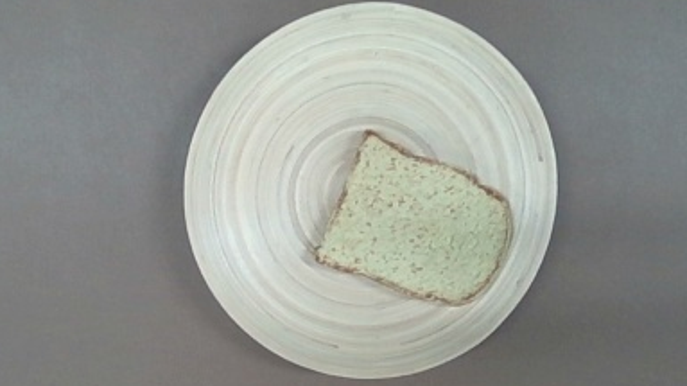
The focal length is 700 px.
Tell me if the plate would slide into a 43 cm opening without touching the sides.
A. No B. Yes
B
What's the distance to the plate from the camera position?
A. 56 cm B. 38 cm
A
